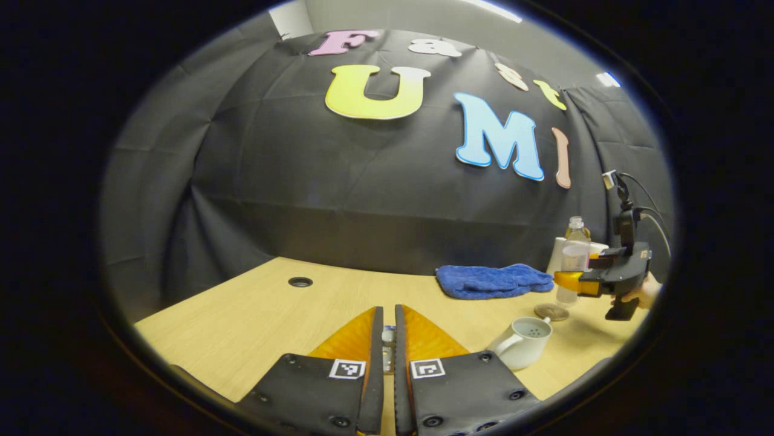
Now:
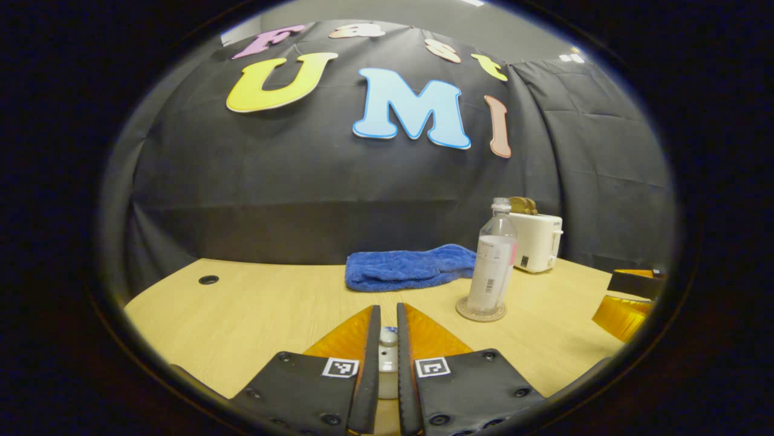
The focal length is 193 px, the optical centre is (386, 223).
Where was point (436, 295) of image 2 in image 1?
[516, 304]
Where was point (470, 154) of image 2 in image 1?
[541, 184]
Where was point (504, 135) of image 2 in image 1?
[566, 166]
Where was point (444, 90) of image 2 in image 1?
[523, 122]
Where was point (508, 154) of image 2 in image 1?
[568, 184]
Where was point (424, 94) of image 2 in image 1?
[508, 126]
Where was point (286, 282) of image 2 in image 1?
[387, 288]
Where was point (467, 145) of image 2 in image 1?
[541, 177]
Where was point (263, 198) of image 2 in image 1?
[368, 206]
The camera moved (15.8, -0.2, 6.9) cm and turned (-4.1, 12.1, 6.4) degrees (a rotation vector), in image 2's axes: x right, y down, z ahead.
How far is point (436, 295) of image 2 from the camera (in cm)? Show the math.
Match in image 1: (516, 304)
Lens distortion: too large to triangulate
Estimated depth ≈ 36.5 cm
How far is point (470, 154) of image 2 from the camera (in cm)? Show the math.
Match in image 1: (541, 184)
Lens distortion: too large to triangulate
Estimated depth ≈ 56.8 cm
